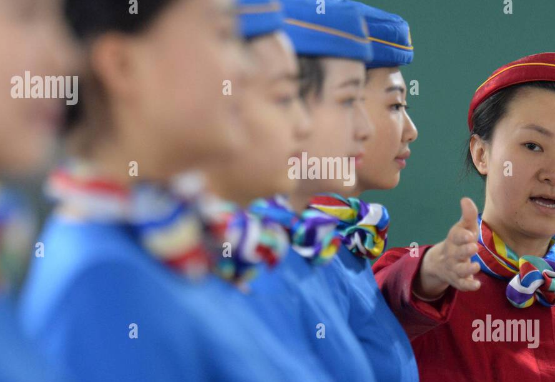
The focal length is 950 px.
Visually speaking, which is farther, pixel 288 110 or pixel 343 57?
pixel 343 57

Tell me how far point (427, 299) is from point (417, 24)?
33.1 inches

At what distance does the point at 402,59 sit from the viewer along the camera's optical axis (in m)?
1.59

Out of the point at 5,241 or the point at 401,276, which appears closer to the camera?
the point at 5,241

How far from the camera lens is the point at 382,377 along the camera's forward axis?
4.78ft

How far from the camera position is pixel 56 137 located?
91 cm

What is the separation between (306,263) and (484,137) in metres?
0.64

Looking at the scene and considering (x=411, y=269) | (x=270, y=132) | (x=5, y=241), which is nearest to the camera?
(x=5, y=241)

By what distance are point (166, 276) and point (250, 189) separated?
206 mm

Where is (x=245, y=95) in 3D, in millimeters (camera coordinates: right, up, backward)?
(-36, 110, -1092)

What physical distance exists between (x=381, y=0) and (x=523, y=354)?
88 cm

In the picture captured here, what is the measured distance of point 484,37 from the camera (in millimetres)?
2258

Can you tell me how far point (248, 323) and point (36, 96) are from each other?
34cm

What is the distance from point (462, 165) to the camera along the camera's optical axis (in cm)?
218

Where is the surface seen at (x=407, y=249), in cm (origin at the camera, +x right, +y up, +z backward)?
(25, -11, -181)

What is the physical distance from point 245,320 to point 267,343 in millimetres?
40

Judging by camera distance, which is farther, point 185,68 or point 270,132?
point 270,132

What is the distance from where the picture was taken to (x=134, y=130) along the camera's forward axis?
2.98ft

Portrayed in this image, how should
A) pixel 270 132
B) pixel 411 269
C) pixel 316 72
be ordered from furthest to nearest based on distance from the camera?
1. pixel 411 269
2. pixel 316 72
3. pixel 270 132

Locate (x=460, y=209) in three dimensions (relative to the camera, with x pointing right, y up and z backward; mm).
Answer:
(470, -47, -2422)

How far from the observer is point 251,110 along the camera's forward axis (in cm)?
111

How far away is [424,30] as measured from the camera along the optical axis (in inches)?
86.7

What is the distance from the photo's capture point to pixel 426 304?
1575mm
